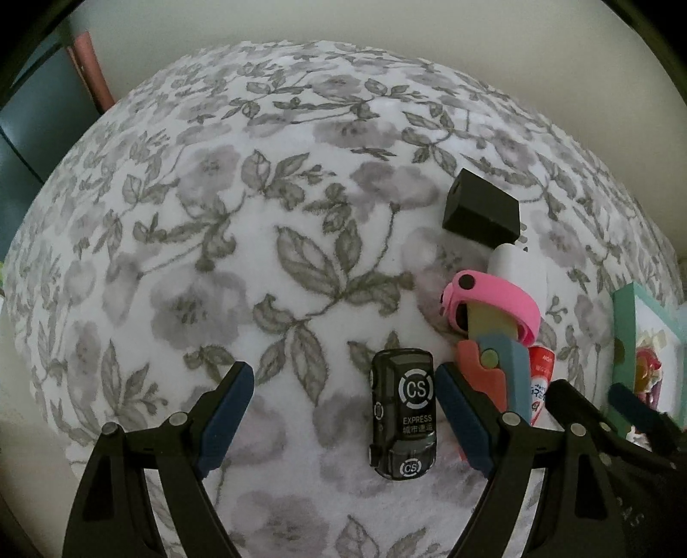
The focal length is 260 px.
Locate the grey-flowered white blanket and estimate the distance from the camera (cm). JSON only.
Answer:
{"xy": [215, 241], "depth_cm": 16.4}

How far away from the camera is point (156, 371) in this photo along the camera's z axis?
13.4 cm

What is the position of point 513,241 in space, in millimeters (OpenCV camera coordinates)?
(118, -37, 152)

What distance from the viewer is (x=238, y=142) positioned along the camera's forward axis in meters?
0.20

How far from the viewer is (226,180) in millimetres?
184

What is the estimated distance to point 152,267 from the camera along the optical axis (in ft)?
0.52

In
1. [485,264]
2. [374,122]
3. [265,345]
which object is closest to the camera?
[265,345]

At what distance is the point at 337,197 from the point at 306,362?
11.4 centimetres

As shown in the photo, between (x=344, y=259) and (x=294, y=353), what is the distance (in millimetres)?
64

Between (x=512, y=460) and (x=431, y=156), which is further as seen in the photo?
(x=431, y=156)

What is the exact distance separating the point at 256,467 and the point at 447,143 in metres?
0.29

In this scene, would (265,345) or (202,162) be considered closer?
(265,345)

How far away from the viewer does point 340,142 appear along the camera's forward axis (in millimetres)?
198

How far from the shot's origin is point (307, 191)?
7.04 inches

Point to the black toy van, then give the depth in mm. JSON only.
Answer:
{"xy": [403, 412], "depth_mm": 109}

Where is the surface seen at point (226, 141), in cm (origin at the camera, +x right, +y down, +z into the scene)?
(-11.0, -14.5, 20.1)

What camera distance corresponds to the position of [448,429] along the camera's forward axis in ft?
0.42

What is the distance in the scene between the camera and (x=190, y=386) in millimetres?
133

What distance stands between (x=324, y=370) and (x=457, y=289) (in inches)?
3.21
